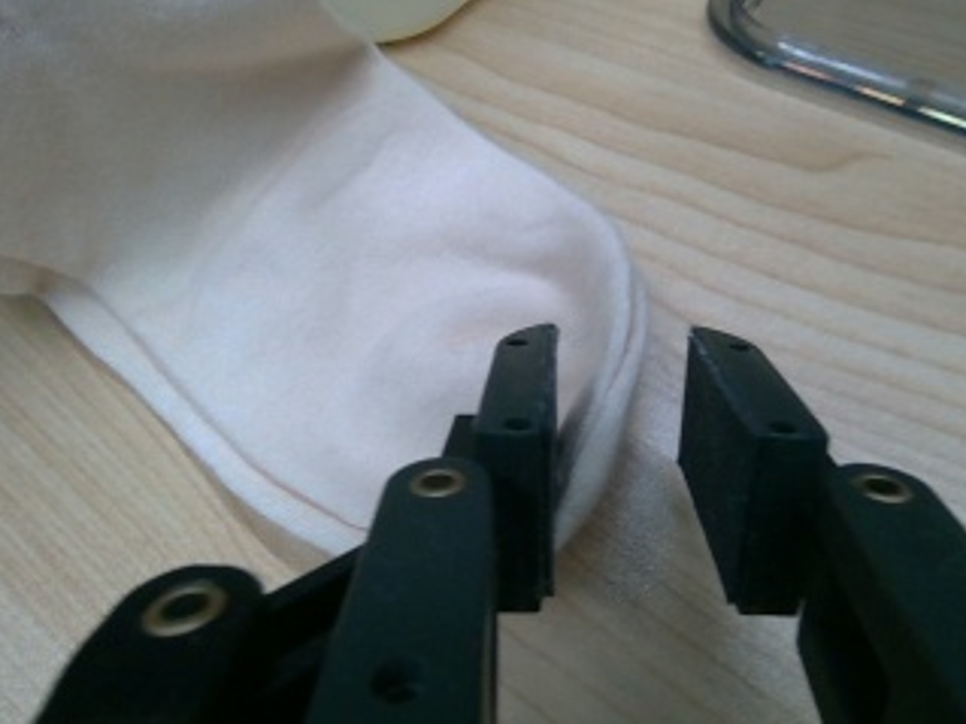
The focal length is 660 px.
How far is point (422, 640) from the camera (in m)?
0.049
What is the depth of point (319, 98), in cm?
14.4
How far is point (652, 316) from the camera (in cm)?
12.6
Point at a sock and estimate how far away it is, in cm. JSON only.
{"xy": [207, 180], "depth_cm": 13.5}
